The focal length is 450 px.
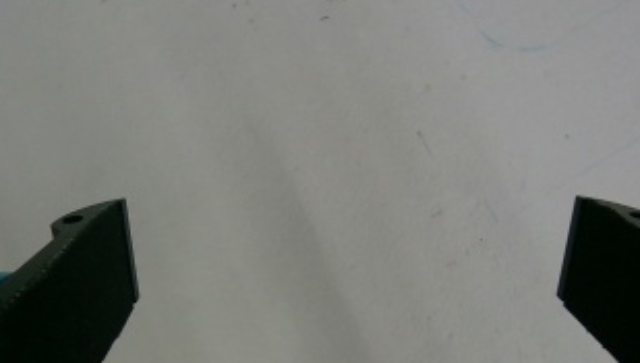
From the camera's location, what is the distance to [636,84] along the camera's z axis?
275 millimetres

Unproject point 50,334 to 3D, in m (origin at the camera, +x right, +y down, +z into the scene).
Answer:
(-0.042, 0.024, 0.067)

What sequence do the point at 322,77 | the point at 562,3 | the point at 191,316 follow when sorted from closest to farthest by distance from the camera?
the point at 191,316 < the point at 322,77 < the point at 562,3

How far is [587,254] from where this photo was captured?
0.301 ft

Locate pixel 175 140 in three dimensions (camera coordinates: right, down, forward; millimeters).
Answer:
(-79, -23, 242)

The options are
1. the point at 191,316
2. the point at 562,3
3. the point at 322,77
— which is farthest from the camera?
the point at 562,3

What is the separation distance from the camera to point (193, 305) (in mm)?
233

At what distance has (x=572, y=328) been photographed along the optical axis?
25.1 centimetres

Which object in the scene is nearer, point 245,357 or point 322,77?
point 245,357

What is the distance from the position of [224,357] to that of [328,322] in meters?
0.057

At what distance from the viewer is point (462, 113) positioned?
0.261m

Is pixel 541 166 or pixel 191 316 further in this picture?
pixel 541 166

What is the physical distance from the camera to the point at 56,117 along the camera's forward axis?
0.778ft

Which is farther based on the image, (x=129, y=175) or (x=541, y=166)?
(x=541, y=166)

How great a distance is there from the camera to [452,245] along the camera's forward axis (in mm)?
250

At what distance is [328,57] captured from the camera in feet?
0.842

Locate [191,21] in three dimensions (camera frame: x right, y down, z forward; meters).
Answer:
(-0.073, -0.090, 0.251)

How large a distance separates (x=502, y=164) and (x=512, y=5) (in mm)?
97

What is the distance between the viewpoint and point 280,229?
0.242 m

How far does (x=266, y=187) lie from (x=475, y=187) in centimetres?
11.7

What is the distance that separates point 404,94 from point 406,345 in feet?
0.452

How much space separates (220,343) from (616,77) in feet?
0.896
